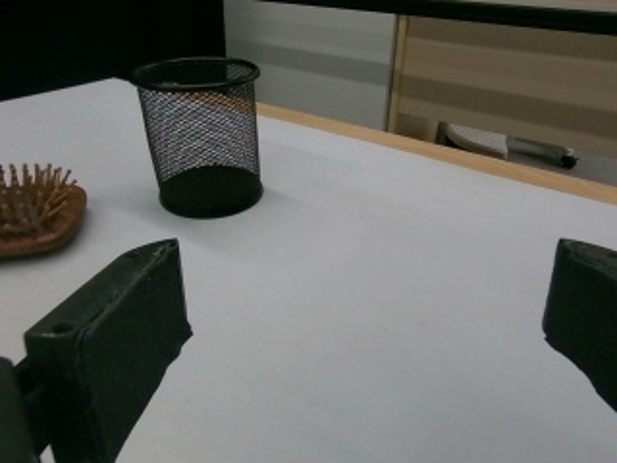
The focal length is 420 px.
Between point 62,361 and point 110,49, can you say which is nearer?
point 62,361

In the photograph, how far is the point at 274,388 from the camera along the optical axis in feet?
0.624

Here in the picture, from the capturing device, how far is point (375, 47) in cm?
142.9

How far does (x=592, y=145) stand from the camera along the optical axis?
4.026 feet

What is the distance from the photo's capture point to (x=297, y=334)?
0.715ft

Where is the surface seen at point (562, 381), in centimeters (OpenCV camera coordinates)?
(12.1, 7.1, 19.3)

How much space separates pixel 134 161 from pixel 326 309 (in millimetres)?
265

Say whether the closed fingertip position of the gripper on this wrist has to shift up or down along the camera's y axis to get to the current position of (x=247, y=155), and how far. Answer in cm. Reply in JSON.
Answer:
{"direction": "up", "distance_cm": 6.5}

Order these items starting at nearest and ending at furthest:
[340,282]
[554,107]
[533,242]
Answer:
[340,282] < [533,242] < [554,107]

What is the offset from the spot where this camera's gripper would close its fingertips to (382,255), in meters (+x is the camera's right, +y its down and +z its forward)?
(0.036, 0.008, 0.166)

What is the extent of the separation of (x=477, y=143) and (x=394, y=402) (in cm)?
186.4

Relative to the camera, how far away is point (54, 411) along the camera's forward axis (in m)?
0.063

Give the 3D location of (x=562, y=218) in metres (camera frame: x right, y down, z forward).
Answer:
(0.201, -0.010, 0.321)

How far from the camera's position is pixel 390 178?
1.237 feet

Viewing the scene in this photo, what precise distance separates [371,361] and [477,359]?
5.3cm

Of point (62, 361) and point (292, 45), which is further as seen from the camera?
point (292, 45)

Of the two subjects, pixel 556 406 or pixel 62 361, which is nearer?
pixel 62 361

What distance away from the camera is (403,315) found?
0.755 feet

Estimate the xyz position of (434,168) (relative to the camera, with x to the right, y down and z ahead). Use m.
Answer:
(0.122, -0.060, 0.398)

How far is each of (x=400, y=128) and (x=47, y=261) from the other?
1.468m

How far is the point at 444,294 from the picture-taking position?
0.246 meters

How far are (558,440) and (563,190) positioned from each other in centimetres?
30.9

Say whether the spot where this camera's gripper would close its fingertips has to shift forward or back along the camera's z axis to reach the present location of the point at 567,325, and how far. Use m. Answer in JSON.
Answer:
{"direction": "back", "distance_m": 0.024}

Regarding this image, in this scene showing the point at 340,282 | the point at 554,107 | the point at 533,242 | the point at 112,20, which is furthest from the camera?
the point at 112,20

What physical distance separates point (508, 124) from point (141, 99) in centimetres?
132.8

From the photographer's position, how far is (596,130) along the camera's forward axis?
1200 millimetres

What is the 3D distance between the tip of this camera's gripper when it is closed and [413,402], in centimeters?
10.5
